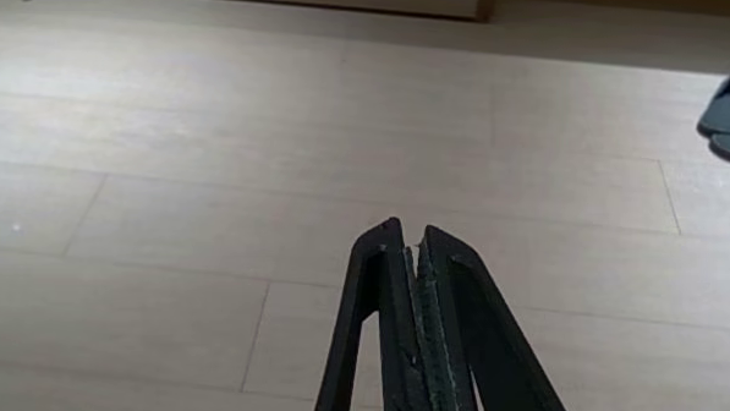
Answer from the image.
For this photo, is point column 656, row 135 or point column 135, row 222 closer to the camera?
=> point column 135, row 222
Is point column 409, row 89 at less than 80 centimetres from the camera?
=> nope
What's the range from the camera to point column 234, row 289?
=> 107.3 centimetres
